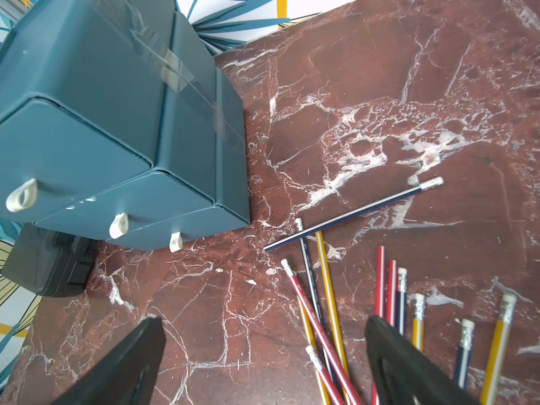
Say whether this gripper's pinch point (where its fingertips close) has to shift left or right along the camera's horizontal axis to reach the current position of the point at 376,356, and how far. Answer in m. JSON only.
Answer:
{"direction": "right", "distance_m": 0.044}

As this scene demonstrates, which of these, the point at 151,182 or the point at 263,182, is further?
the point at 263,182

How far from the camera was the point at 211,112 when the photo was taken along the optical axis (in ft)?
0.85

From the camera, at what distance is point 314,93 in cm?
32.9

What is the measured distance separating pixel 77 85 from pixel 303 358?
0.882 feet

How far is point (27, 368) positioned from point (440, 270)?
25.15 inches

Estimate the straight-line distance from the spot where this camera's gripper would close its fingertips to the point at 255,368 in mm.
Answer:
181

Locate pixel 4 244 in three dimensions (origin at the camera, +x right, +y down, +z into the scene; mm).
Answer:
(-545, 81, 448)

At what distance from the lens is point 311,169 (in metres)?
0.29

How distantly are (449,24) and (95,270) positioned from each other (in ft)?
2.06

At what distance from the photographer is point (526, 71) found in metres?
0.23

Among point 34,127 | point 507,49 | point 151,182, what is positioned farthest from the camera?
point 507,49

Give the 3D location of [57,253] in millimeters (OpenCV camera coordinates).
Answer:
(-345, 76, 357)

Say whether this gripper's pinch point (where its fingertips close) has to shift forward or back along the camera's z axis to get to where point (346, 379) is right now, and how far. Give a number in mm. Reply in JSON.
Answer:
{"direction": "forward", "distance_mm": 103}

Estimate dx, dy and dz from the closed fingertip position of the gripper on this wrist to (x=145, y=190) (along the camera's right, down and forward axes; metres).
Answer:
(-0.105, -0.059, 0.098)

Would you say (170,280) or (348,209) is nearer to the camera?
(348,209)

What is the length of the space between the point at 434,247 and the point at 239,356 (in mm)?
221

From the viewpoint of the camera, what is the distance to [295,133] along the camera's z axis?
12.54 inches

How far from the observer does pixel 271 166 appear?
316mm

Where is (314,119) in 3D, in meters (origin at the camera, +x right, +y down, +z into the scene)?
(0.061, -0.106, 0.313)

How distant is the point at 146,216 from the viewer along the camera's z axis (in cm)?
23.8

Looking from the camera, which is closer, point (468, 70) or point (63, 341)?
point (468, 70)

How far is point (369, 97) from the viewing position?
29.0 cm

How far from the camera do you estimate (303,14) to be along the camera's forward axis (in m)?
0.41

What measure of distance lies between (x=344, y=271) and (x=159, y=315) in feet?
0.83

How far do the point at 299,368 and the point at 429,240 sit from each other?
0.545 feet

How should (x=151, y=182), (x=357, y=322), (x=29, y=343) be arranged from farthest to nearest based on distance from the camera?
(x=29, y=343), (x=357, y=322), (x=151, y=182)
